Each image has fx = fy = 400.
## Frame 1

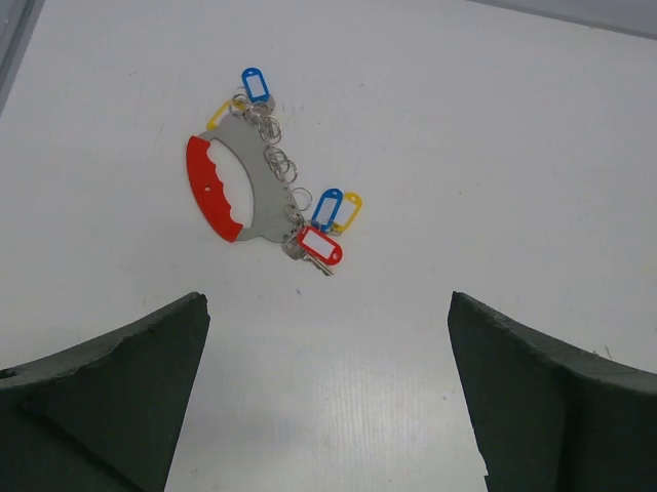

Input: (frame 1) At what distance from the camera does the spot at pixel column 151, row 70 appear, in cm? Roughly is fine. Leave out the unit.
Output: 42
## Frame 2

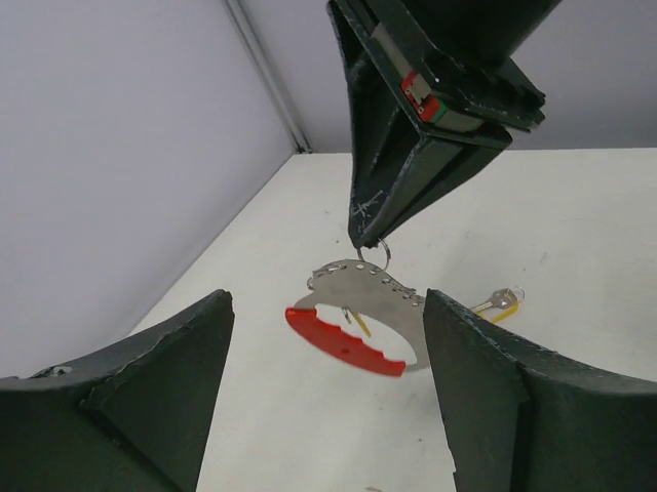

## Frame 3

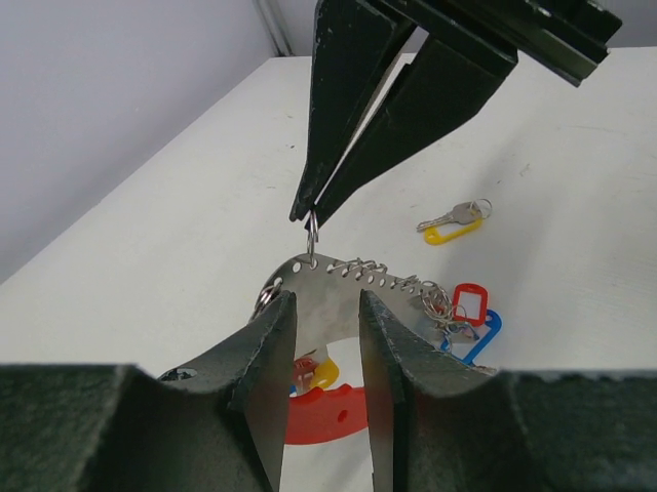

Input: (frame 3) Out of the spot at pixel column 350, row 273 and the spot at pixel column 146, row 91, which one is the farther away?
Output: spot at pixel column 146, row 91
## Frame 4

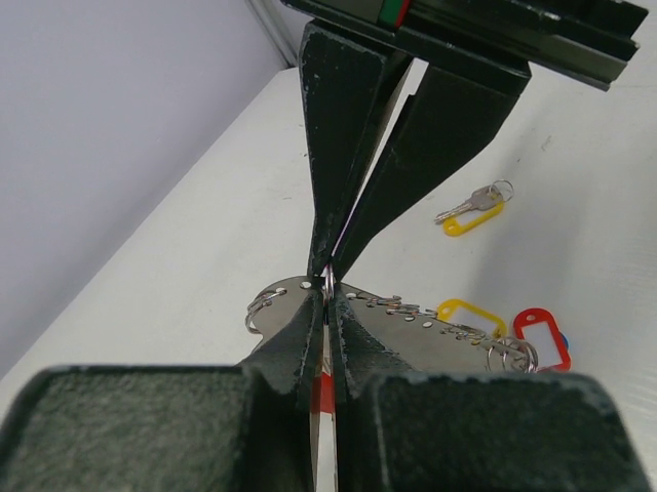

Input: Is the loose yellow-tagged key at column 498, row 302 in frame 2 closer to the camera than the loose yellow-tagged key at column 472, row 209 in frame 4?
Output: no
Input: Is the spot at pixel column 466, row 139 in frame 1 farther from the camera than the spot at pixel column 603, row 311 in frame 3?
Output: yes
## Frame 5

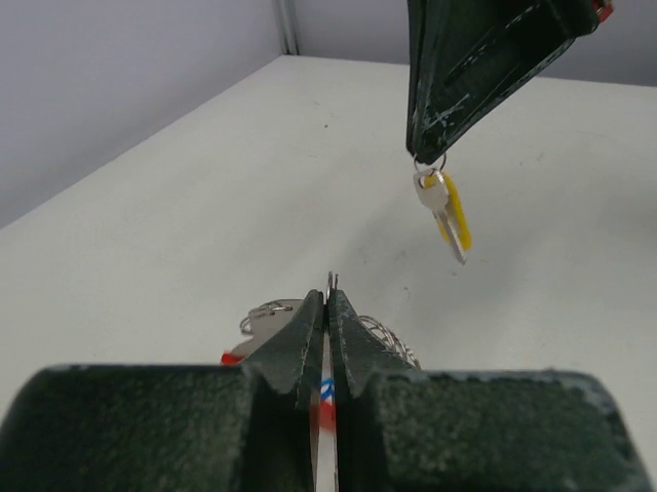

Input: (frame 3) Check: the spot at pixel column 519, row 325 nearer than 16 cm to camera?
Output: no
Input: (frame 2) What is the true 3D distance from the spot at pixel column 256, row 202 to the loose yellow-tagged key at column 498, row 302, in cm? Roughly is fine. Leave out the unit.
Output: 50
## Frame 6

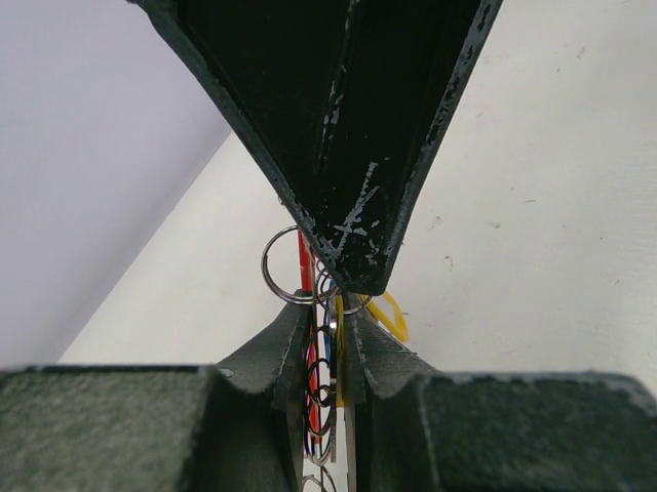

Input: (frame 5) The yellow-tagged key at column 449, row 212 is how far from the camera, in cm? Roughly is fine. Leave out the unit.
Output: 21
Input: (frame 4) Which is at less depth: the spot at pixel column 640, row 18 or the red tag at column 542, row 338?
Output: spot at pixel column 640, row 18
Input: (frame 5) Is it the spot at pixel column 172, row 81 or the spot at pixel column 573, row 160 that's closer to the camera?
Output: spot at pixel column 573, row 160
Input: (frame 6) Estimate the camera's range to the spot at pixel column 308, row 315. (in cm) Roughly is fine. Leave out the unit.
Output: 12
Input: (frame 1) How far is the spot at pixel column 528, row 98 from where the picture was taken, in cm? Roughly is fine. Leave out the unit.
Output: 50
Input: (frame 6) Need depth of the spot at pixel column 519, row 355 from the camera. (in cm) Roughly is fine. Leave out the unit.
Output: 24
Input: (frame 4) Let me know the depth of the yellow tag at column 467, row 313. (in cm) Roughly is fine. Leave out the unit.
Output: 26
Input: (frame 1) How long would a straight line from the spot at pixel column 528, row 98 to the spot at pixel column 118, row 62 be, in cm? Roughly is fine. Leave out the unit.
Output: 48
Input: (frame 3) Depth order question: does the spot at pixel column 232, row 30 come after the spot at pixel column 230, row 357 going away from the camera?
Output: yes
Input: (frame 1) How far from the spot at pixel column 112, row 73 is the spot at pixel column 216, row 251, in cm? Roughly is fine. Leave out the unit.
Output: 22
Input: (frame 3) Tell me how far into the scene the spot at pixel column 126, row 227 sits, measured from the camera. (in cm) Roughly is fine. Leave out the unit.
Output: 52
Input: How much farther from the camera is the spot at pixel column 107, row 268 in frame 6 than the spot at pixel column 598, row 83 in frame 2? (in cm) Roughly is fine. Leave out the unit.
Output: 8
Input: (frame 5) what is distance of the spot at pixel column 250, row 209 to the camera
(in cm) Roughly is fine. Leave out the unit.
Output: 45
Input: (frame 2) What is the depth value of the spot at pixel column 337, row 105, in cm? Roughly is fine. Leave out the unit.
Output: 78
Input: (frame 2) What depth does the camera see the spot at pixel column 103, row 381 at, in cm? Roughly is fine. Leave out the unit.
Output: 7
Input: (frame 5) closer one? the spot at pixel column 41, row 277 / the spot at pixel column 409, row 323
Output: spot at pixel column 409, row 323
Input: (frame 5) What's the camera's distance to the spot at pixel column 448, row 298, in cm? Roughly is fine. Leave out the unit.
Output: 32
